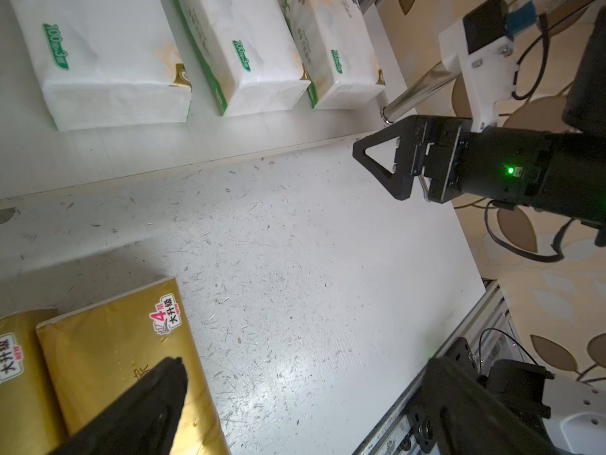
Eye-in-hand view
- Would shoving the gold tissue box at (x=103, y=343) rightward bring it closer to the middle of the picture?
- yes
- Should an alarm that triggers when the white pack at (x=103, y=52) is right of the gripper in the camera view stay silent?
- yes
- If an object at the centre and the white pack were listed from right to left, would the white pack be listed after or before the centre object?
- after
